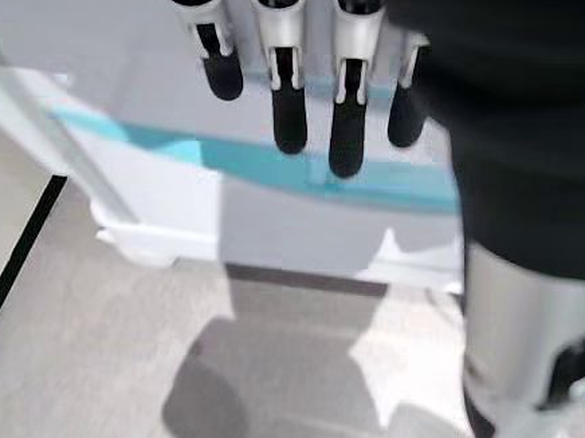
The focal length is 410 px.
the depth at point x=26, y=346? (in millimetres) About 537 millimetres
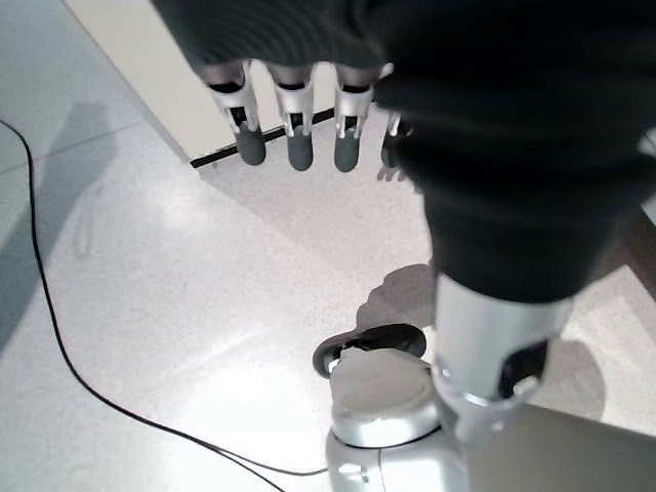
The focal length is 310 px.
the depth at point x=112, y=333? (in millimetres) About 506 millimetres
